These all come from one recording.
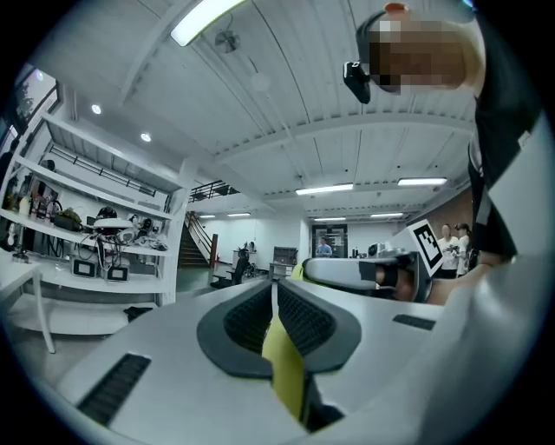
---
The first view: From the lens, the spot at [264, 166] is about 2.7 m away.
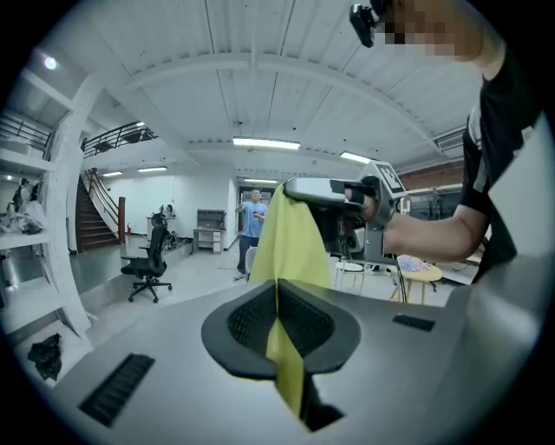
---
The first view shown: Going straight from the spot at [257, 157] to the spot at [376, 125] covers 2.0 m.
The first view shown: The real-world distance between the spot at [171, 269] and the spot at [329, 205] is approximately 4.8 m.
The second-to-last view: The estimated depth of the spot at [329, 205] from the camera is 4.6 m.
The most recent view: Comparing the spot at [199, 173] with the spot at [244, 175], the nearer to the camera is the spot at [199, 173].
